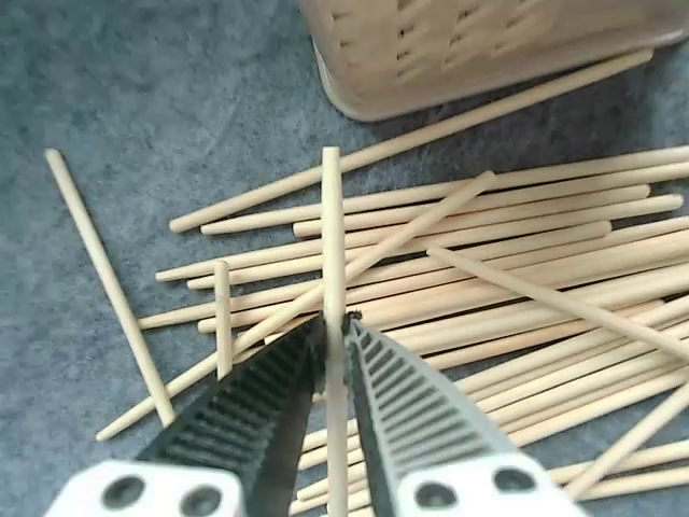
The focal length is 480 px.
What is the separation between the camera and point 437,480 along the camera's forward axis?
7.6 cm

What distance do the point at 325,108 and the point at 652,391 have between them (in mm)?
165

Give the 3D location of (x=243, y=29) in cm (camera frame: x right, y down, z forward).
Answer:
(-4.1, -9.3, 19.9)

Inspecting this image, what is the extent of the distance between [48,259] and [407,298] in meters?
0.156

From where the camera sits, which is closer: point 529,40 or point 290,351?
point 290,351

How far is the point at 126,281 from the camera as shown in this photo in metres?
0.209

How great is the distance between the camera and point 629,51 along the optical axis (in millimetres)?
178

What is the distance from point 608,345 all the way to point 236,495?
0.518 feet

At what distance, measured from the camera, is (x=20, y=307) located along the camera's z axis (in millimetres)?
215

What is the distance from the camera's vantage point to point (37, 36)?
21.0cm

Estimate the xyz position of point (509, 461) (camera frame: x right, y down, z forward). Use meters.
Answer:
(0.027, 0.033, 0.078)

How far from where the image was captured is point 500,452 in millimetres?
82

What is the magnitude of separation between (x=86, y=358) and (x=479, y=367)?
16.7cm

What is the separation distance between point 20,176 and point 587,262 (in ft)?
0.775

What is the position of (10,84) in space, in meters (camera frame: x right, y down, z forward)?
(-0.146, -0.076, 0.212)

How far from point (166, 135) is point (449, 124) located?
11.7 centimetres

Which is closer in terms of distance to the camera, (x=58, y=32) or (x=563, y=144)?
(x=563, y=144)

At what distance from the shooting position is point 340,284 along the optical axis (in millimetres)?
136

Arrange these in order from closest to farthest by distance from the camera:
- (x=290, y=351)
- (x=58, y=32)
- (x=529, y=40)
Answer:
(x=290, y=351), (x=529, y=40), (x=58, y=32)

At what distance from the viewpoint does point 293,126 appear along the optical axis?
0.652 feet

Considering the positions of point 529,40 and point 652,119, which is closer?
point 529,40

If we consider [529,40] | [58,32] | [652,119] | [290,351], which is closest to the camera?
[290,351]

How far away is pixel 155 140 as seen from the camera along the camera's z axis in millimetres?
206
